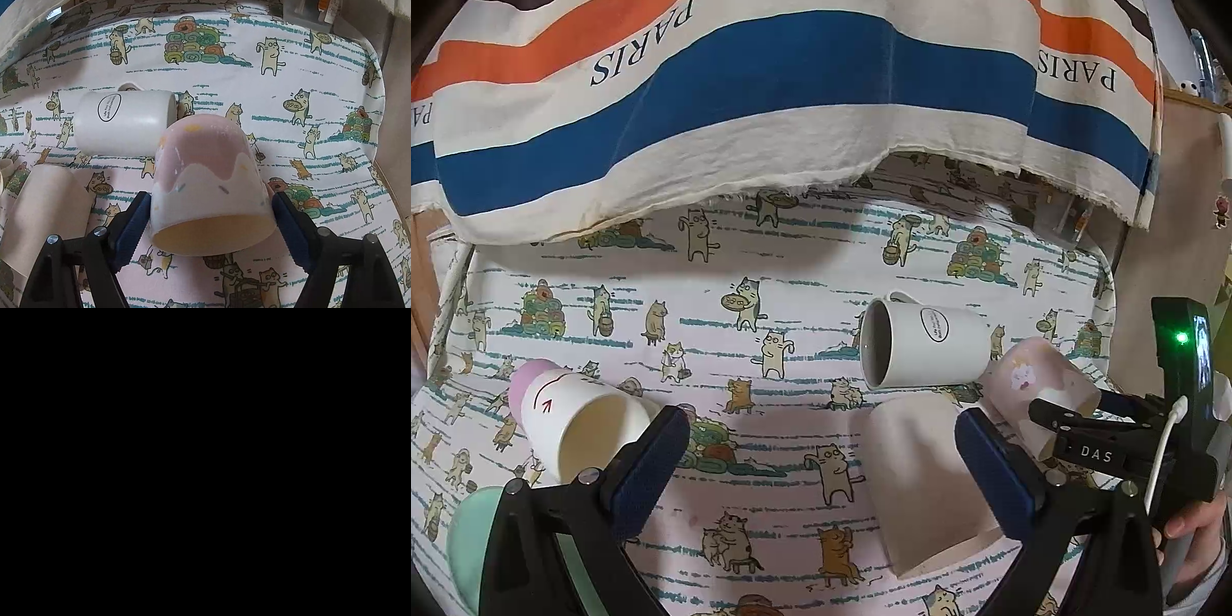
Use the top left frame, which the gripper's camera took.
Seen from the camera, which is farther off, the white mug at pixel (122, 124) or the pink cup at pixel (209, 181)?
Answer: white mug
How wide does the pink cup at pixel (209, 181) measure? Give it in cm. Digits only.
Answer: 6.8
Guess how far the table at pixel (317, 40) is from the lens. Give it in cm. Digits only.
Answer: 18.9
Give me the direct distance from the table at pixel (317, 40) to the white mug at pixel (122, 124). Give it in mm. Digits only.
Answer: 259
